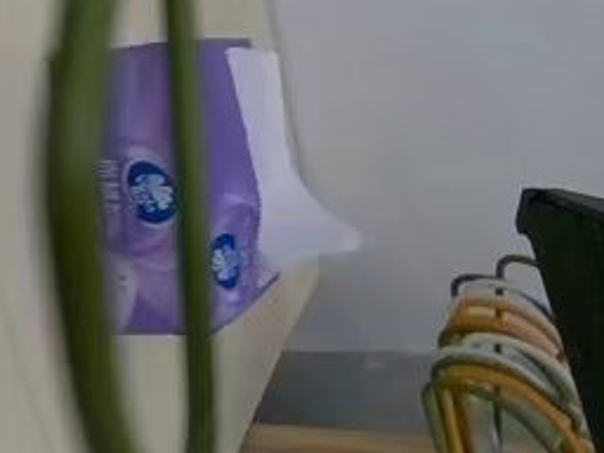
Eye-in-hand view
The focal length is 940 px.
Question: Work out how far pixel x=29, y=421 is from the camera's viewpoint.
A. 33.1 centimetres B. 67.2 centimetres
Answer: A

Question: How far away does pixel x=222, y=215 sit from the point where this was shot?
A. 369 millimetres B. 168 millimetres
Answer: A

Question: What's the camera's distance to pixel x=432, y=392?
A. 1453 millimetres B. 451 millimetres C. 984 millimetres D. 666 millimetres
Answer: B

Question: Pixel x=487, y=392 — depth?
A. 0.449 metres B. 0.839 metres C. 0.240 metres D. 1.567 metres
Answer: A

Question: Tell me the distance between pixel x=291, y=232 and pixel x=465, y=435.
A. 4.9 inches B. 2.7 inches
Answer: A

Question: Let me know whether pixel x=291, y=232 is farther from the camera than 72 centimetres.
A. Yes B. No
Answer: B

